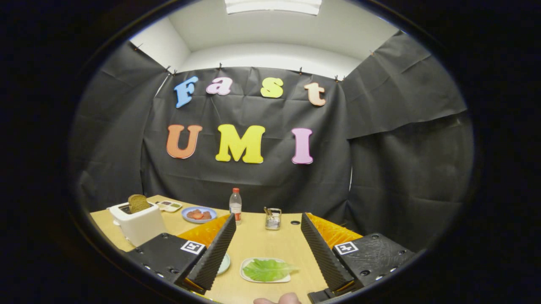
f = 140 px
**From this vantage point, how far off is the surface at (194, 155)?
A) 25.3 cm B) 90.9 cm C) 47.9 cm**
B

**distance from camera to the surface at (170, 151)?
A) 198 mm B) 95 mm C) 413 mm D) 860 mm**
D

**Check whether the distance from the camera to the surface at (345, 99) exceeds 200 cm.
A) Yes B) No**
B

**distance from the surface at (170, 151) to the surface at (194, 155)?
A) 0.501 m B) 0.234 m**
B

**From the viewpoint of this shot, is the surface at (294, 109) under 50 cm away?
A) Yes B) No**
B

